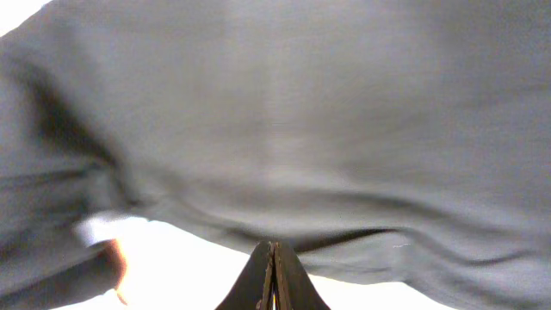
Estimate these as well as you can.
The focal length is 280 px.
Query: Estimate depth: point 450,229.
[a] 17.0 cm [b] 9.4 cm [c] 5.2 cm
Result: a
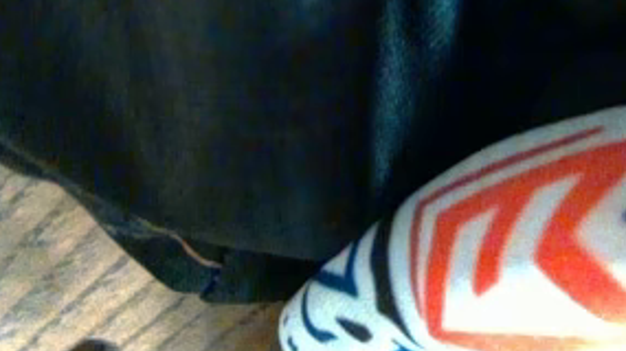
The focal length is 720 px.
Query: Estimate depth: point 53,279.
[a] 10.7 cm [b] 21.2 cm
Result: a
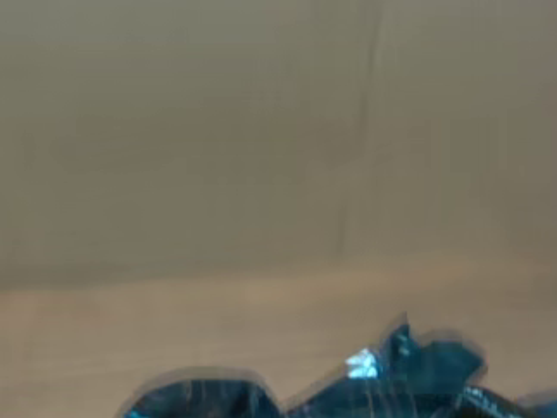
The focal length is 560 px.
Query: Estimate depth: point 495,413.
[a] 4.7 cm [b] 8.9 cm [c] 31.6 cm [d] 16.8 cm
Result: b
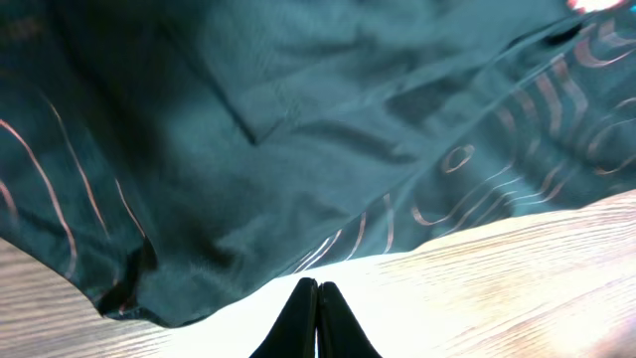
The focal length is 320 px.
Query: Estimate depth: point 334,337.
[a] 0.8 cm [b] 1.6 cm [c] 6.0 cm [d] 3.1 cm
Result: c
